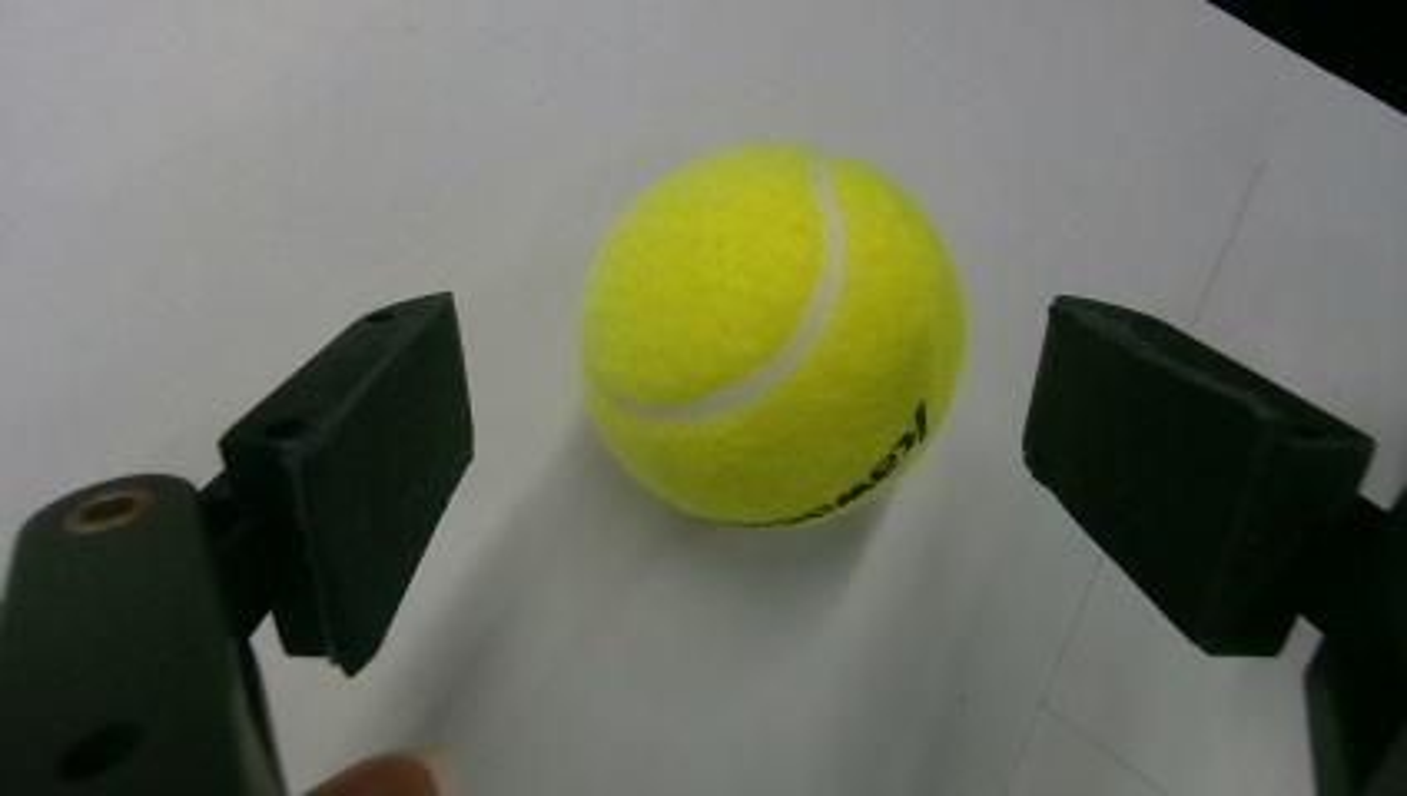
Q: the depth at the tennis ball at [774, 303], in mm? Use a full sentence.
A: Relative to the camera, the tennis ball at [774, 303] sits at a depth of 99 millimeters.
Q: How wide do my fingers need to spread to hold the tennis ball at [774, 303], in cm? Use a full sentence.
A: For the tennis ball at [774, 303], the width is 6.0 centimeters.
